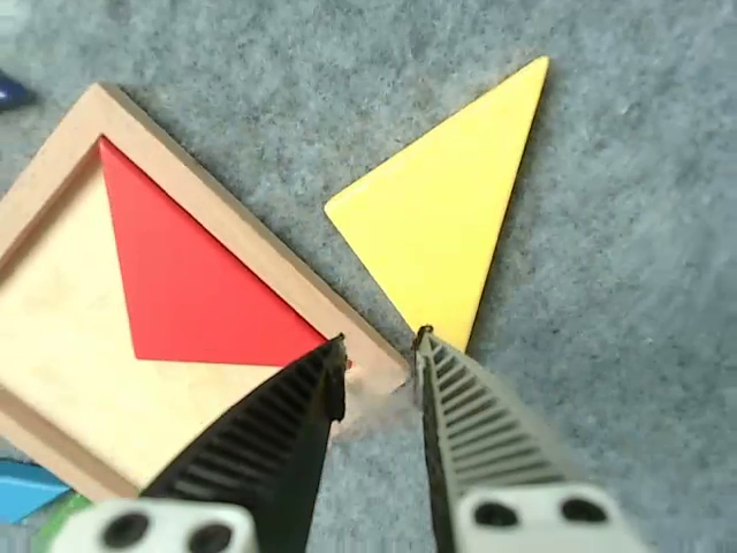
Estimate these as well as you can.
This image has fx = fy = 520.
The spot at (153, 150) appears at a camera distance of 5 inches.
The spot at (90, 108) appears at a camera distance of 5 inches.
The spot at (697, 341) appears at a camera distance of 6 inches.
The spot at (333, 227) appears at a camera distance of 6 inches.
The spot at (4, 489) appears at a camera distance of 7 inches.
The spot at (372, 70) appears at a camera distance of 5 inches.
